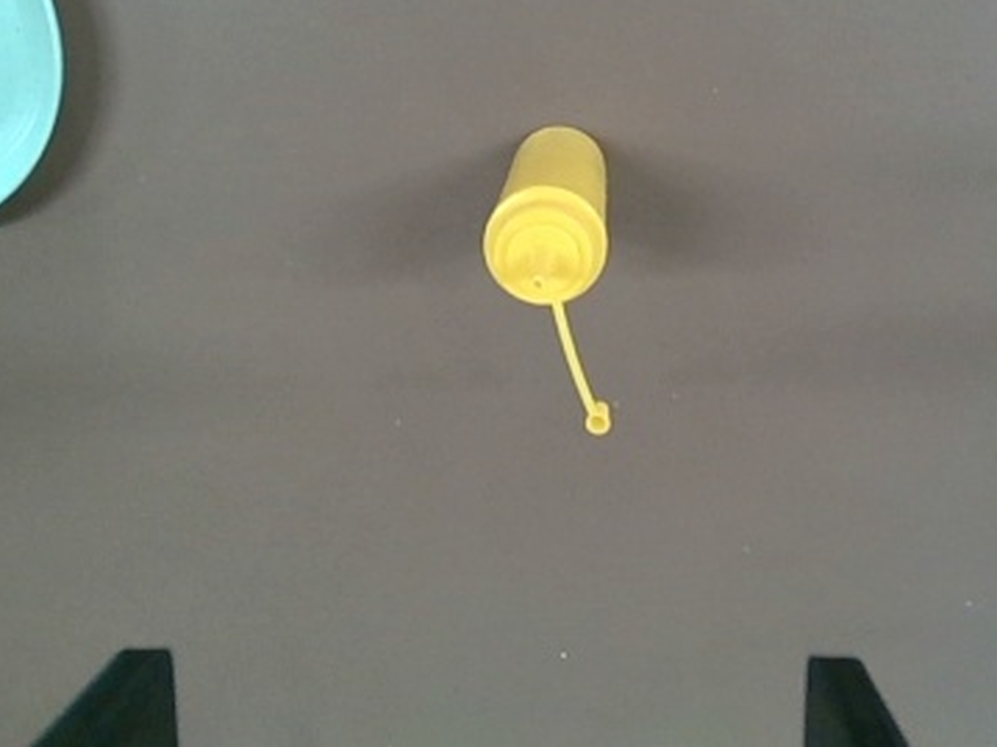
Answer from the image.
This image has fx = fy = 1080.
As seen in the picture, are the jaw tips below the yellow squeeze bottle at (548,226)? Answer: Yes.
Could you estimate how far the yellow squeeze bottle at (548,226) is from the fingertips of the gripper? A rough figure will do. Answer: It's 256 millimeters.
